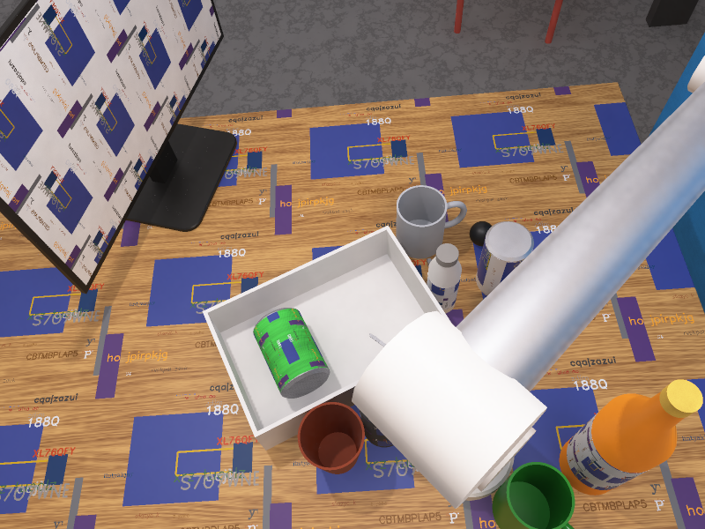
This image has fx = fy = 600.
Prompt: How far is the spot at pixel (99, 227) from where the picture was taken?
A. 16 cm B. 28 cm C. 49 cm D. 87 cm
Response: D. 87 cm

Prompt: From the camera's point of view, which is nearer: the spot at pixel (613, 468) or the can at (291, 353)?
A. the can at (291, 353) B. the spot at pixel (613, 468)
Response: B. the spot at pixel (613, 468)

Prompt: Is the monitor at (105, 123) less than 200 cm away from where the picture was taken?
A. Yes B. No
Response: A. Yes

